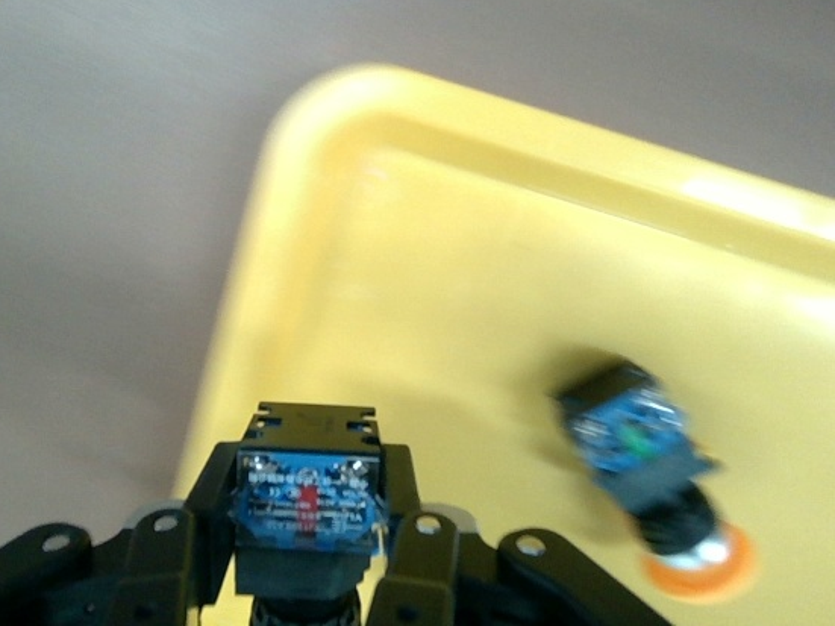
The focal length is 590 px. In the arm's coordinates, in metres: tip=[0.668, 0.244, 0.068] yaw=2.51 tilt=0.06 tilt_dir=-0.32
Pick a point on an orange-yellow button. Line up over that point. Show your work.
Orange-yellow button: pixel (717, 576)
Where the gripper would land: (315, 478)
Error right in the image ≈ 0.140 m
Error up in the image ≈ -0.062 m
Image right, in the arm's axes = (cos(yaw), sin(yaw)) = (cos(2.51), sin(2.51)) = (-0.807, 0.590)
Image up, in the arm's axes = (-sin(yaw), cos(yaw)) = (-0.590, -0.807)
Move = error right × image right + error up × image up = 0.140 × (-0.807, 0.590) + (-0.062) × (-0.590, -0.807) = (-0.076, 0.133) m
New position = tip + move = (0.668, 0.244) + (-0.076, 0.133) = (0.592, 0.377) m
Distance to move = √((-0.076)² + 0.133²) = 0.153 m
Lined up already (within 0.02 m)? 0.153 ≥ 0.02, so no
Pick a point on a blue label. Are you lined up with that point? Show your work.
Blue label: pixel (305, 482)
Where the gripper would land: (315, 478)
Error right in the image ≈ 0.002 m
Error up in the image ≈ 0.016 m
Image right, in the arm's axes = (cos(yaw), sin(yaw)) = (cos(2.51), sin(2.51)) = (-0.807, 0.590)
Image up, in the arm's axes = (-sin(yaw), cos(yaw)) = (-0.590, -0.807)
Move = error right × image right + error up × image up = 0.002 × (-0.807, 0.590) + 0.016 × (-0.590, -0.807) = (-0.011, -0.012) m
New position = tip + move = (0.668, 0.244) + (-0.011, -0.012) = (0.657, 0.232) m
Distance to move = √((-0.011)² + (-0.012)²) = 0.016 m
Lined up (within 0.02 m)? 0.016 < 0.02, so yes
